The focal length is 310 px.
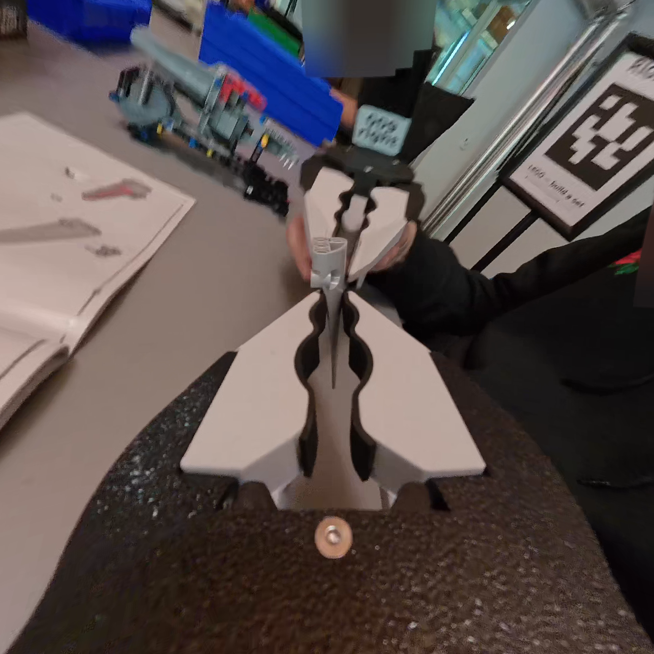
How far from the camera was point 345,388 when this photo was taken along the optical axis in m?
0.229

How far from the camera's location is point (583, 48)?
283.8cm

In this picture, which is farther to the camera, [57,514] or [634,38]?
[634,38]

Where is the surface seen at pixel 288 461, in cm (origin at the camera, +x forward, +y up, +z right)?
(6.9, -3.0, -0.9)

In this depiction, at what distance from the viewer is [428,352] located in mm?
96

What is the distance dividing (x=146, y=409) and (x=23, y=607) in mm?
70

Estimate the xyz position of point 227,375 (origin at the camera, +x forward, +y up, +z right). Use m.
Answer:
(0.089, -0.014, -0.028)

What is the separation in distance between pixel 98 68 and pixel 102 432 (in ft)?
1.465

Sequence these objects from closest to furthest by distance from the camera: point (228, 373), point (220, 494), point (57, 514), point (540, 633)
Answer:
1. point (540, 633)
2. point (220, 494)
3. point (228, 373)
4. point (57, 514)

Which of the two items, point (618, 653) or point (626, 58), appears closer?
point (618, 653)

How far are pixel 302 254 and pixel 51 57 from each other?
1.131ft

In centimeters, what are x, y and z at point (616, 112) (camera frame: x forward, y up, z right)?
(57.4, 41.3, 55.8)

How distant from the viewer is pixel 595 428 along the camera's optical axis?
22.3 centimetres

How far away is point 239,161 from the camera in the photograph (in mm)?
349

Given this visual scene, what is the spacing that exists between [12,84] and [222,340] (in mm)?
285

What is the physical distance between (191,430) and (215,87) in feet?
1.098

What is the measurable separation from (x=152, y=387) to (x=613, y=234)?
0.448m

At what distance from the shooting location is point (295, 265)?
0.308 meters

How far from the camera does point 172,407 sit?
7.9cm

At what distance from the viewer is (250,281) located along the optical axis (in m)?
0.253

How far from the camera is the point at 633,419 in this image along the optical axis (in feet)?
0.690

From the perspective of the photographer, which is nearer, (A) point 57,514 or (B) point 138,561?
(B) point 138,561

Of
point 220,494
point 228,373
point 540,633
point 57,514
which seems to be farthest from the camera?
point 57,514
